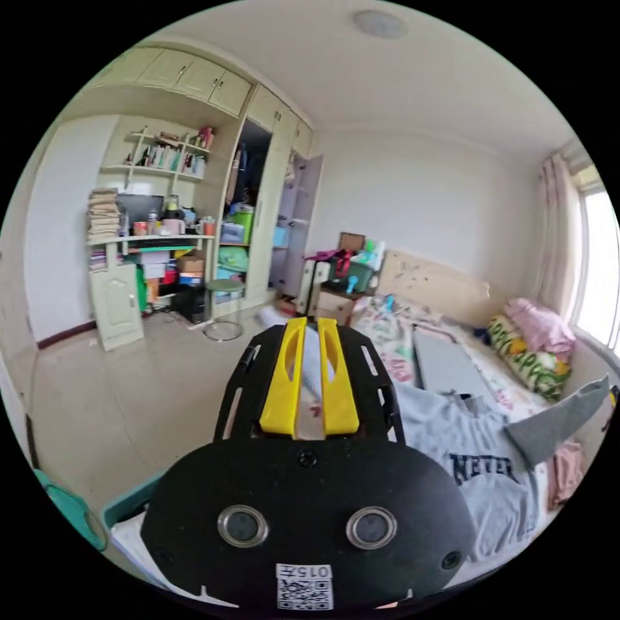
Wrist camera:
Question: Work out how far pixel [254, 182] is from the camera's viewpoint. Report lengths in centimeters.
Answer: Looks like 205.3 centimeters.

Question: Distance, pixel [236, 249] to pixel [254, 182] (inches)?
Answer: Just about 39.8 inches.

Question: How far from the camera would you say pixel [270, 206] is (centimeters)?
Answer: Roughly 245.3 centimeters.

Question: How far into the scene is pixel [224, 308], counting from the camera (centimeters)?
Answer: Looks like 254.5 centimeters.

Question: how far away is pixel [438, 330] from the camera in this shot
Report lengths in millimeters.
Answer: Looks like 1792 millimeters.

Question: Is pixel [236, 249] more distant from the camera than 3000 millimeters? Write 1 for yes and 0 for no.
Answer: 0

